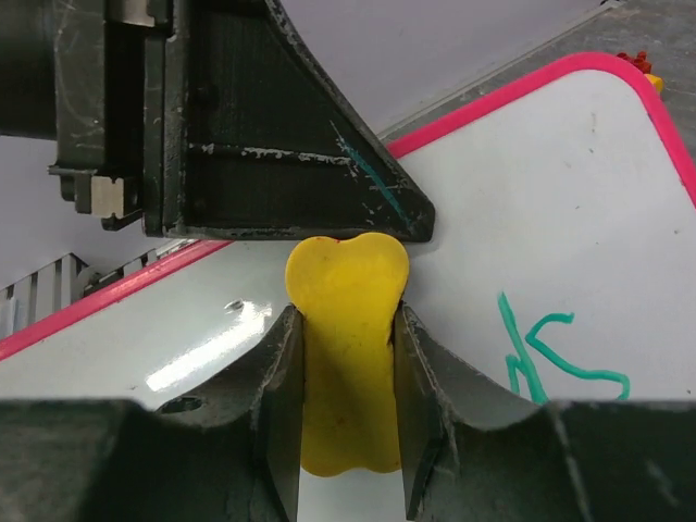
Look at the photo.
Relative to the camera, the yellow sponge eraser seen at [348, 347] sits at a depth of 0.13m.
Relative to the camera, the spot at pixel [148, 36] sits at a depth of 0.11m.
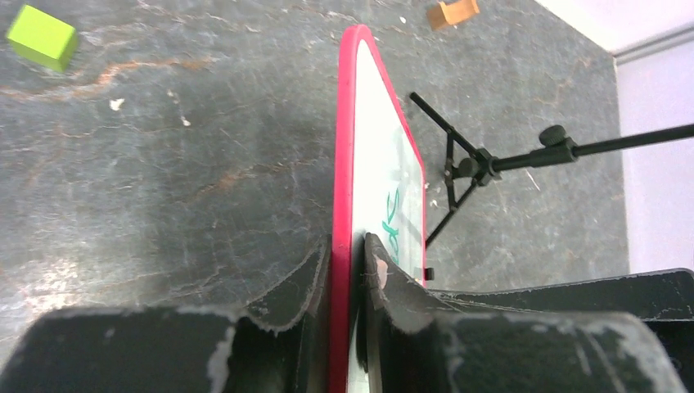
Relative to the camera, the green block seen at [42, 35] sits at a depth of 0.22m.
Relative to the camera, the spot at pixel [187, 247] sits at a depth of 0.27m.
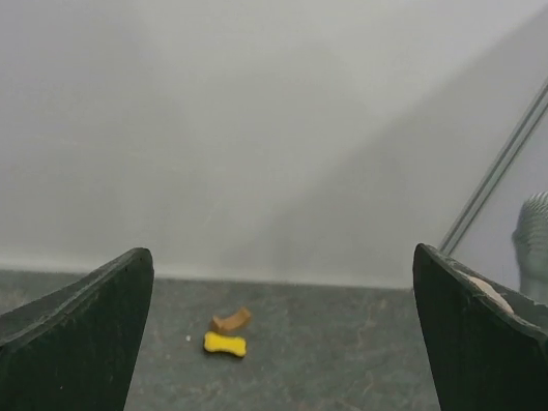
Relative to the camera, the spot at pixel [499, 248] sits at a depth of 1.01m.
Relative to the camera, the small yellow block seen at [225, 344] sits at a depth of 0.76m.
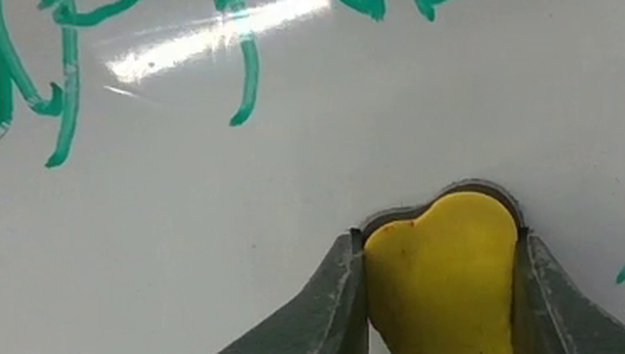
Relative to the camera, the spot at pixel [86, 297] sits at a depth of 0.17m.
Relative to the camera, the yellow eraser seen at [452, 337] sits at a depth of 0.13m.
